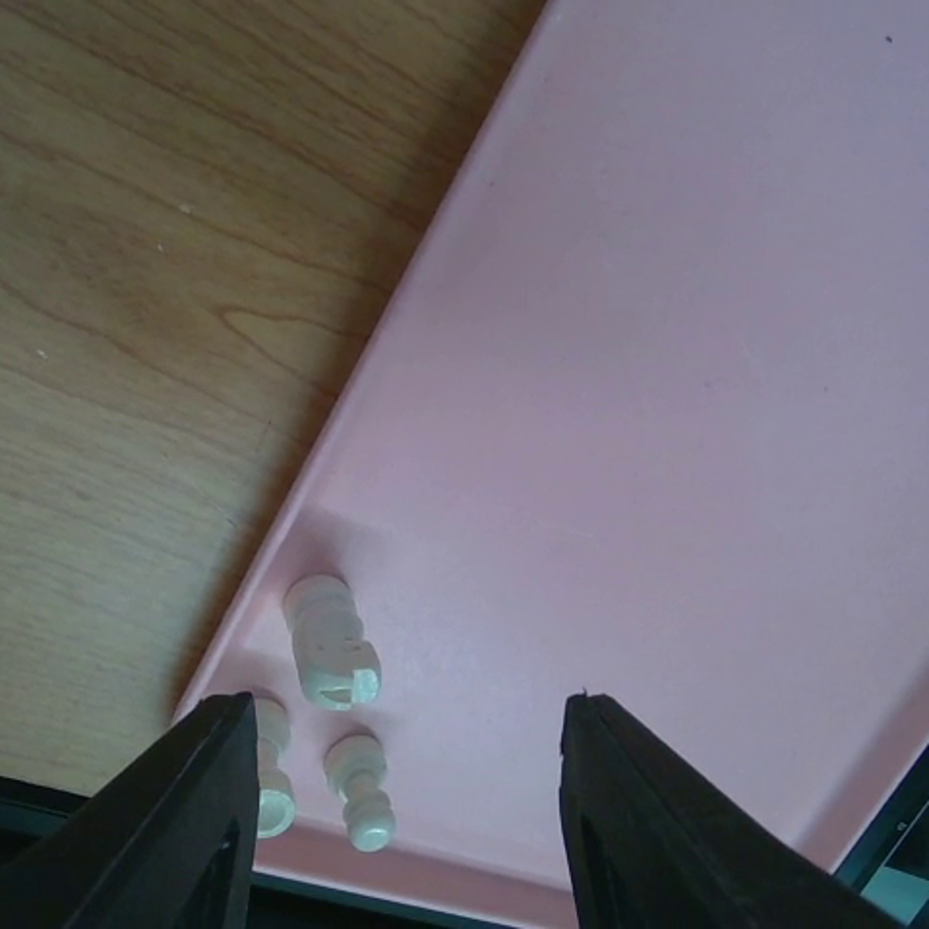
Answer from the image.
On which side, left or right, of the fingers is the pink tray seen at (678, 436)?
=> right
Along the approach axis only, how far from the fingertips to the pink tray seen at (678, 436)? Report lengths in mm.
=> 108mm
